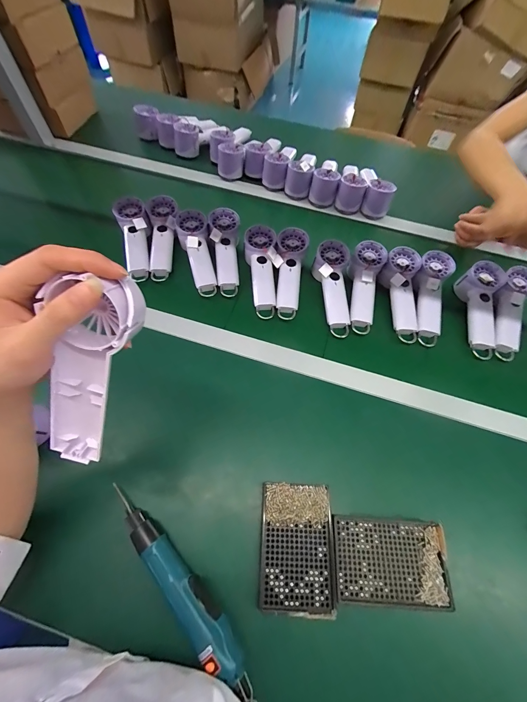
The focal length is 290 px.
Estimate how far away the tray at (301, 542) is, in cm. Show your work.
Endpoints: (301, 484), (296, 615)
Real span ≈ 16.2 cm
Apparent span = √((301 - 296)² + (615 - 484)²) = 131 px
Depth = focal length · real span / apparent span = 290 · 16.2 / 131 = 35.9 cm
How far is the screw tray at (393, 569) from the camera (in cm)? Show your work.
Endpoints: (335, 562), (446, 562)
Real span ≈ 13.8 cm
Apparent span = 446 - 335 = 111 px
Depth = focal length · real span / apparent span = 290 · 13.8 / 111 = 36.1 cm
